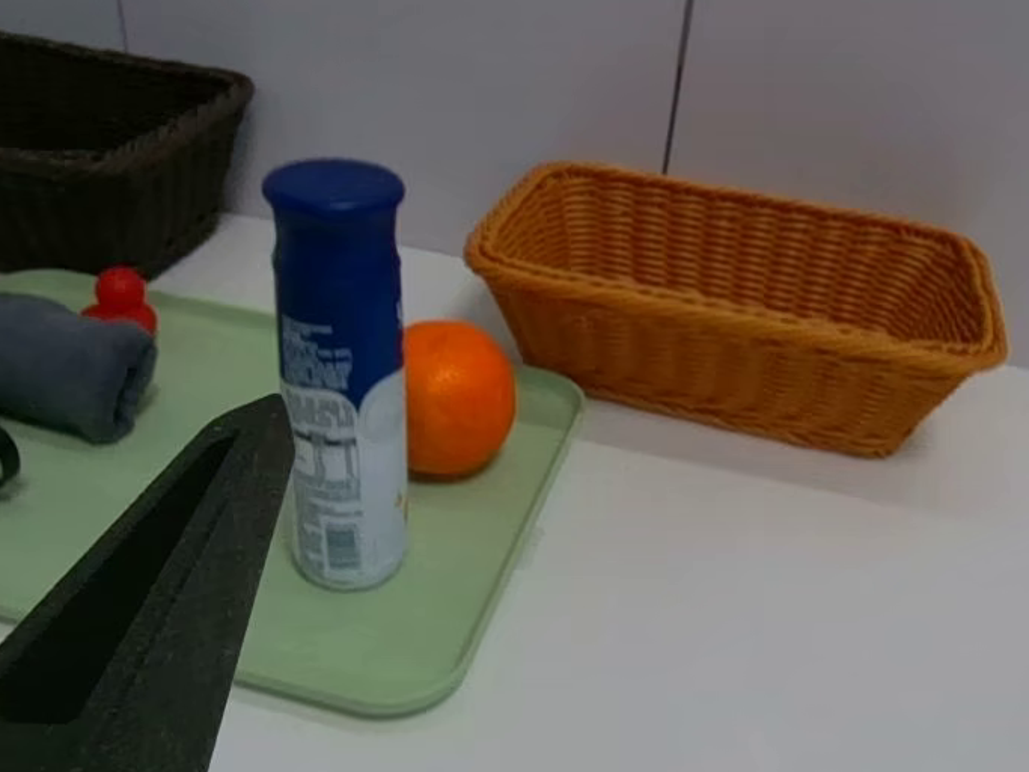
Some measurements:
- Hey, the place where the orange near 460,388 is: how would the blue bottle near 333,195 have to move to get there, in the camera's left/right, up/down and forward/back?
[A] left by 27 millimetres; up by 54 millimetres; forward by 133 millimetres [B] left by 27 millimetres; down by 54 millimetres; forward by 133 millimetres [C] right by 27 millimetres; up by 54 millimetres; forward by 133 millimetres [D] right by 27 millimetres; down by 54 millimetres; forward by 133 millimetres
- [D]
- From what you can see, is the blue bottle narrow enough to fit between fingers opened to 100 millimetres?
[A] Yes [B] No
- [A]
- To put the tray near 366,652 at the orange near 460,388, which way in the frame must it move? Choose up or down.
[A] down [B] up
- [B]
